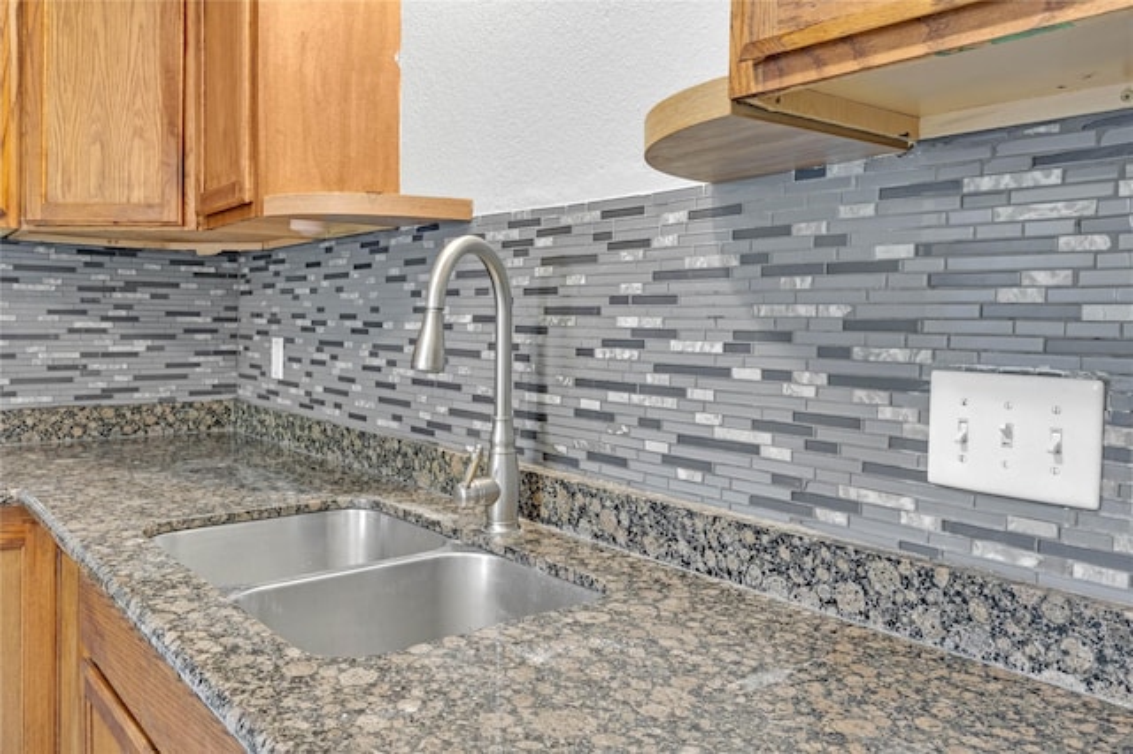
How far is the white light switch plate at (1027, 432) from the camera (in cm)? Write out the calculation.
Edge pixels: (927, 440), (1104, 440)
Actual span ≈ 16.4 cm
Span in the image = 1104 - 927 = 177 px
Focal length ≈ 890 px
Depth = focal length × actual span / span in the image = 890 × 16.4 / 177 = 82.5 cm
